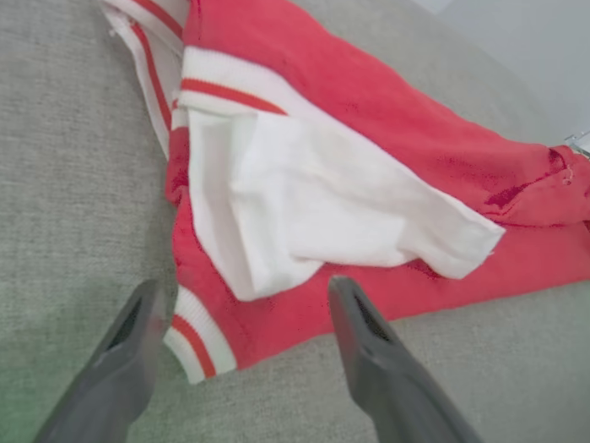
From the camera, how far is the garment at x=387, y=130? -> approx. 21 centimeters
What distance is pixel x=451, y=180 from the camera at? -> approx. 24 centimeters
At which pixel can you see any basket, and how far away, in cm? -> not visible
